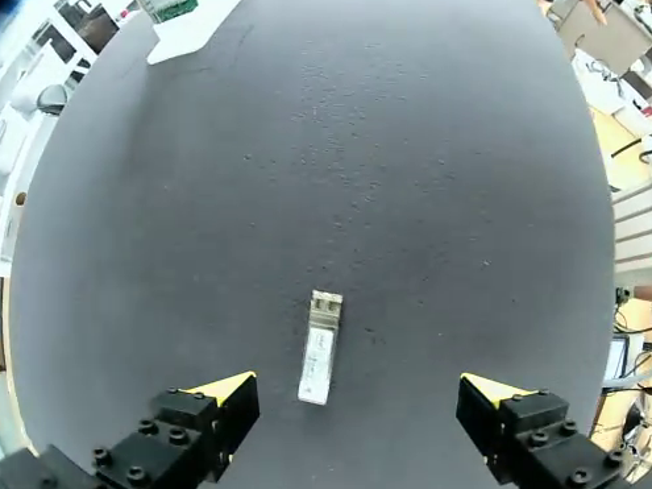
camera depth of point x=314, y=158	6in
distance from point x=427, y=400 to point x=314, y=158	6in
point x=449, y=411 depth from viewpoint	5in
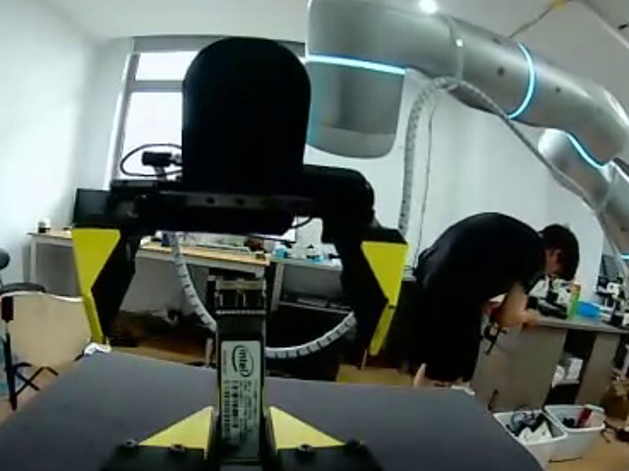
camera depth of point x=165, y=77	115in
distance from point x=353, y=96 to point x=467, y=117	129in
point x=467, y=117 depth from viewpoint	121in
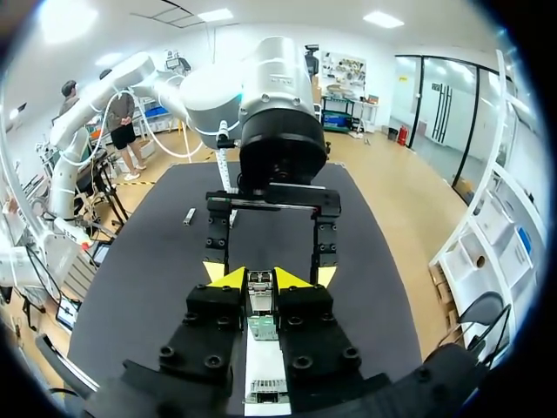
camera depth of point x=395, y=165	90in
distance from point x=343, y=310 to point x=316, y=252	7in
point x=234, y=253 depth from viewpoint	14in
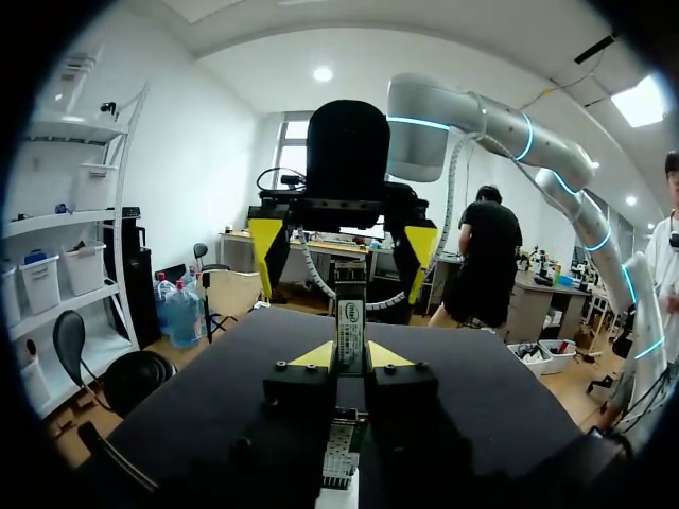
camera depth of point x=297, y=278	120in
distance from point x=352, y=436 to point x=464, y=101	15in
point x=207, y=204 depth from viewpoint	85in
